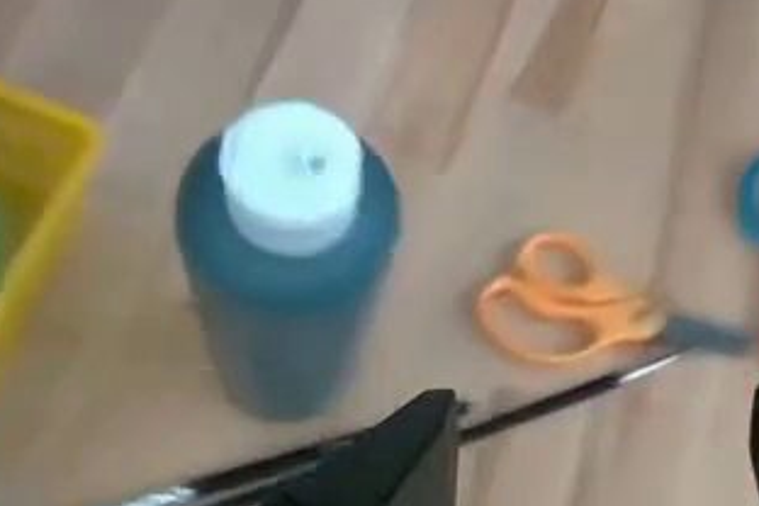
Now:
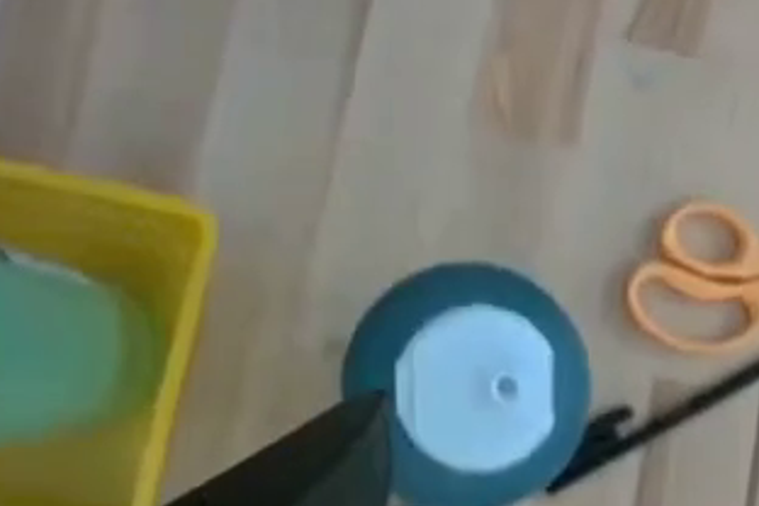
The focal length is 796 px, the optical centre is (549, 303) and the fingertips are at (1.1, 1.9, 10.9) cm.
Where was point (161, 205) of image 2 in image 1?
[55, 113]
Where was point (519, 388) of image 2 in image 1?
[327, 166]
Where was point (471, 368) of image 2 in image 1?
[284, 147]
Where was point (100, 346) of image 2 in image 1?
out of view
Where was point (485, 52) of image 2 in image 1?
[382, 85]
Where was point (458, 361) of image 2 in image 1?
[272, 142]
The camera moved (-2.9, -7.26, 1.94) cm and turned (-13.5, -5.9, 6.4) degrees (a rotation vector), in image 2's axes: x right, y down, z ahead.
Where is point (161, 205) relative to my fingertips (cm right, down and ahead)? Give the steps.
In image 1: (55, 113)
Lens distortion: small
With the camera's turn undone = (55, 113) rotated by (13.5, 5.9, -6.4) degrees = (101, -27)
Disparity in y = -27 - 205 = -232 px
Pixels from centre = -27 - 303 = -330 px
Depth = (focal length * move down - pixels from centre * move ahead) / disparity = (796 * (-7.26) - (-330) * 1.94) / (-232) = (-5778.96 - (-640.2)) / (-232) = -5138.76 / (-232) = 22.1 cm
Right of the camera = (x - centre x) * depth / focal length = (161 - 549) * 22.1 / 796 = -10.8 cm
Down from the camera = (y - centre y) * depth / focal length = (205 - 303) * 22.1 / 796 = -2.7 cm
Offset = (right, down, depth) - fingertips = (-10.8, -2.7, 22.1) - (1.1, 1.9, 10.9) = (-11.9, -4.6, 11.2) cm
Between the fingers? no
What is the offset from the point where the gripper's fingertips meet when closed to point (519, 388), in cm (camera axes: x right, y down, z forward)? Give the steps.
In image 1: (327, 166)
Lens distortion: small
With the camera's turn undone = (327, 166) rotated by (13.5, 5.9, -6.4) degrees = (376, -10)
Disparity in y = -10 - 388 = -398 px
Pixels from centre = -10 - 303 = -313 px
Depth = (focal length * move down - pixels from centre * move ahead) / disparity = (796 * (-7.26) - (-313) * 1.94) / (-398) = (-5778.96 - (-607.22)) / (-398) = -5171.74 / (-398) = 13.0 cm
Right of the camera = (x - centre x) * depth / focal length = (519 - 549) * 13.0 / 796 = -0.5 cm
Down from the camera = (y - centre y) * depth / focal length = (388 - 303) * 13.0 / 796 = 1.4 cm
Offset = (right, down, depth) - fingertips = (-0.5, 1.4, 13.0) - (1.1, 1.9, 10.9) = (-1.6, -0.5, 2.1) cm
Between the fingers? no
